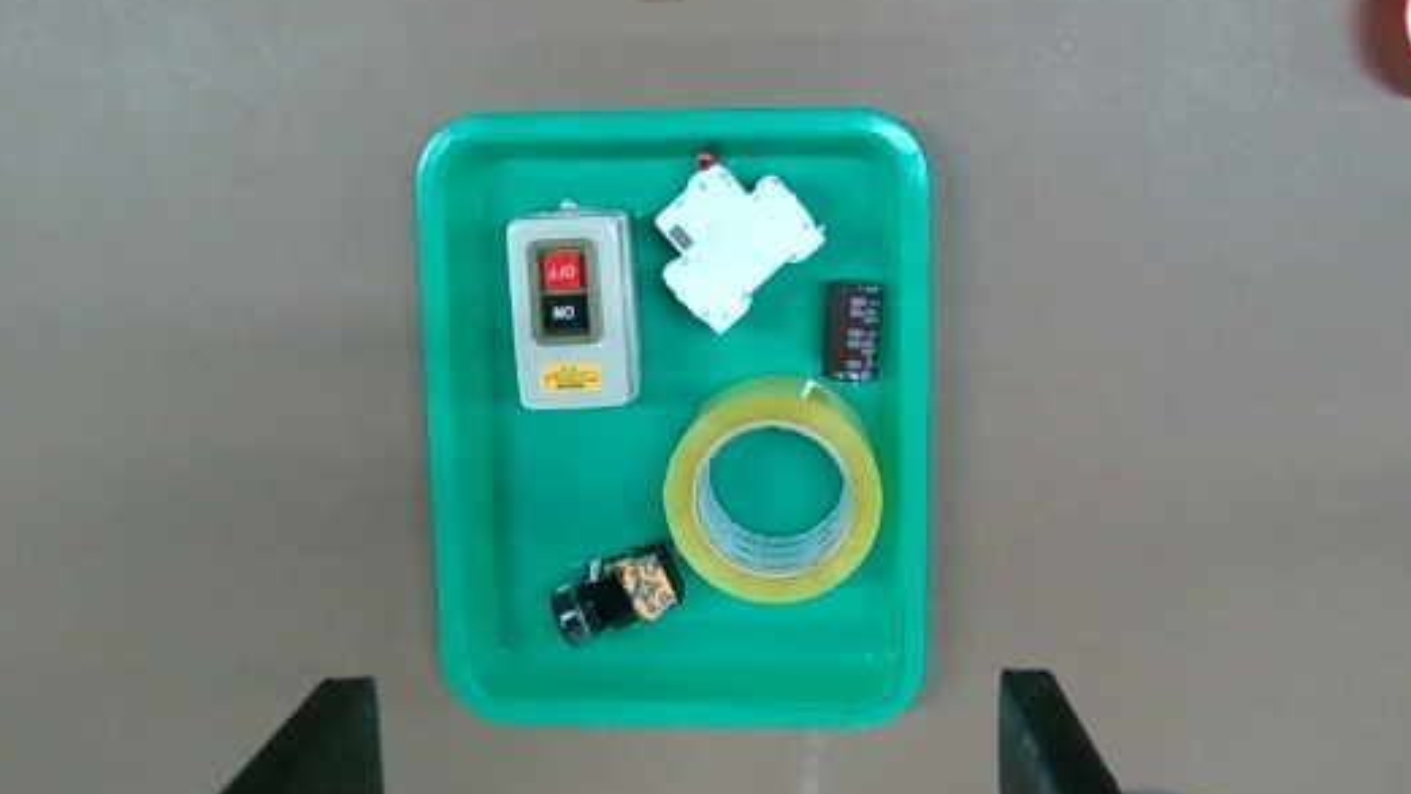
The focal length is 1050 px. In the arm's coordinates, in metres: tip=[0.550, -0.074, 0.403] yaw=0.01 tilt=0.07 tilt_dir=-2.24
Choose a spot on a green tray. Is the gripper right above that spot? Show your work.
Green tray: pixel (540, 489)
Spot straight below the gripper: (777, 301)
Offset right in the image ~ -0.135 m
Offset up in the image ~ -0.105 m
Image right, in the arm's axes = (cos(yaw), sin(yaw)) = (cos(0.01), sin(0.01)) = (1.000, 0.010)
Image up, in the arm's axes = (-sin(yaw), cos(yaw)) = (-0.010, 1.000)
Move = offset right * image right + offset up * image up = -0.135 * (1.000, 0.010) + (-0.105) * (-0.010, 1.000) = (-0.134, -0.106) m
Target = tip + move = (0.550, -0.074) + (-0.134, -0.106) = (0.416, -0.180) m
Length of the move = sqrt((-0.134)**2 + (-0.106)**2) = 0.171 m
Lined up (within 0.02 m)? 0.171 >= 0.02, so no
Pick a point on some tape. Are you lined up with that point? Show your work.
Tape: pixel (756, 567)
Spot straight below the gripper: (777, 301)
Offset right in the image ~ -0.011 m
Offset up in the image ~ -0.132 m
Image right, in the arm's axes = (cos(yaw), sin(yaw)) = (cos(0.01), sin(0.01)) = (1.000, 0.010)
Image up, in the arm's axes = (-sin(yaw), cos(yaw)) = (-0.010, 1.000)
Move = offset right * image right + offset up * image up = -0.011 * (1.000, 0.010) + (-0.132) * (-0.010, 1.000) = (-0.010, -0.132) m
Target = tip + move = (0.550, -0.074) + (-0.010, -0.132) = (0.540, -0.206) m
Length of the move = sqrt((-0.010)**2 + (-0.132)**2) = 0.132 m
Lined up (within 0.02 m)? 0.132 >= 0.02, so no
